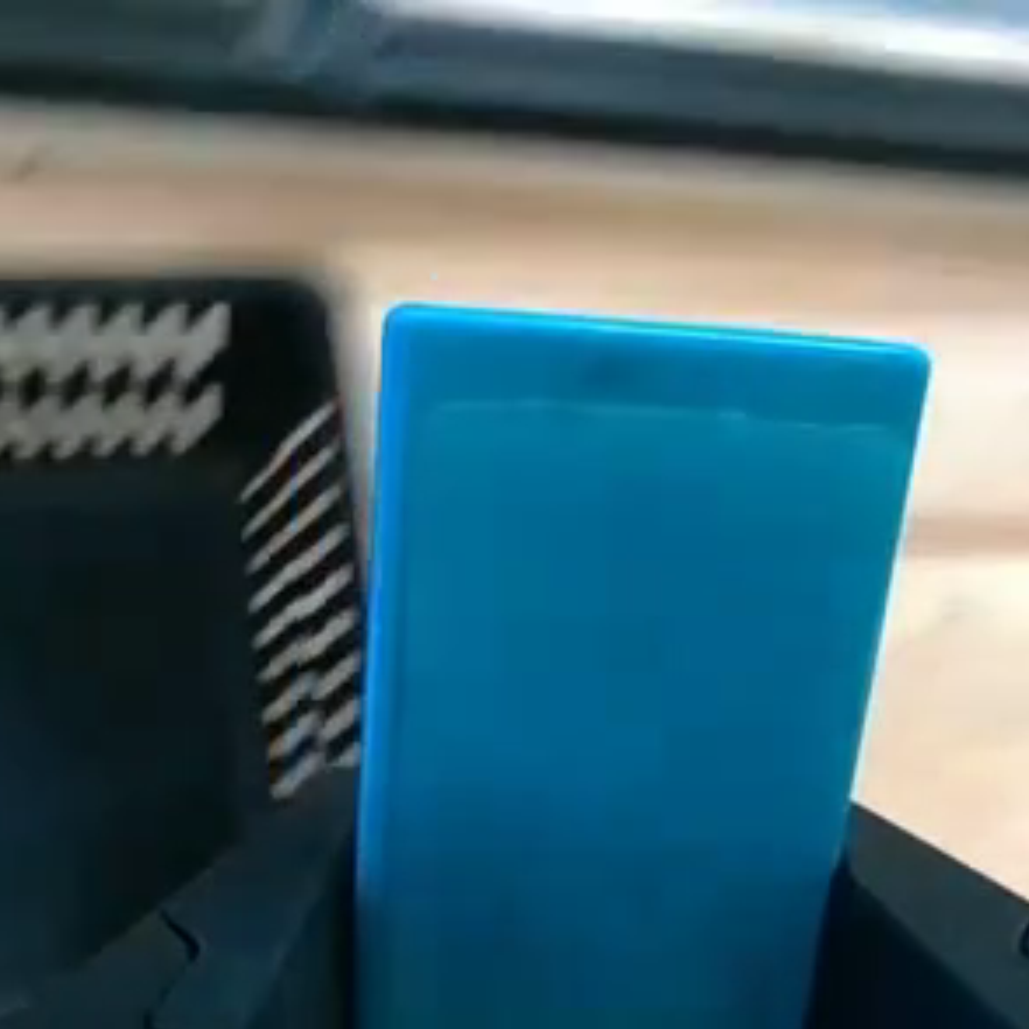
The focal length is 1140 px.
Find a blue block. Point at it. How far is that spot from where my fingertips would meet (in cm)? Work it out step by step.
Where the fingertips would meet: at (549, 838), depth ≈ 11.0 cm
Blue block: at (642, 474), depth ≈ 7.2 cm
Ahead = object depth - fingertip depth = 7.2 - 11.0 = -3.8 cm
Right of the fingertips ≈ 0.2 cm
Down from the fingertips ≈ -3.0 cm
Distance = √(ahead² + right² + down²) = √((-3.8)² + 0.2² + (-3.0)²) = 4.8 cm
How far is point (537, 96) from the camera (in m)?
0.248
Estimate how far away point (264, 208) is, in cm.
24.0
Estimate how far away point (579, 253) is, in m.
0.258
